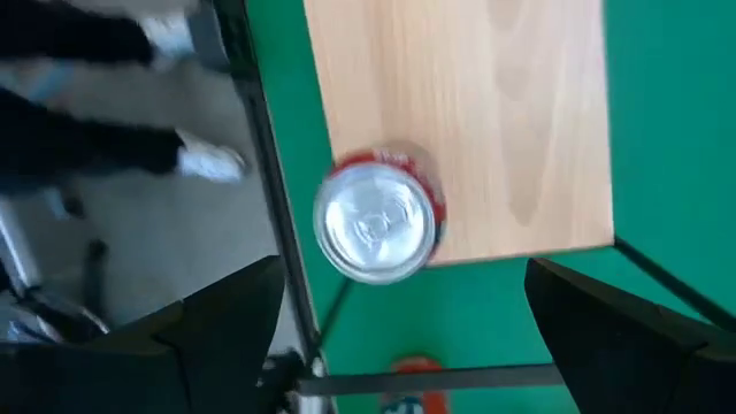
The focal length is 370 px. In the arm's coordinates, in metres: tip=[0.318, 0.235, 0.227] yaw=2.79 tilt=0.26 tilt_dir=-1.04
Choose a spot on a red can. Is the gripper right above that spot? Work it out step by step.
Red can: at (380, 224)
Going straight down, the gripper lands at: (419, 226)
Gap right in the picture ≈ -0.017 m
Gap up in the picture ≈ -0.001 m
Picture right, in the arm's axes = (cos(yaw), sin(yaw)) = (cos(2.79), sin(2.79)) = (-0.939, 0.344)
Picture up, in the arm's axes = (-sin(yaw), cos(yaw)) = (-0.344, -0.939)
Move = gap right × picture right + gap up × picture up = -0.017 × (-0.939, 0.344) + (-0.001) × (-0.344, -0.939) = (0.016, -0.005) m
New position = tip + move = (0.318, 0.235) + (0.016, -0.005) = (0.334, 0.230) m
Length of the move = √(0.016² + (-0.005)²) = 0.017 m
Lined up (within 0.02 m)? 0.017 < 0.02, so yes
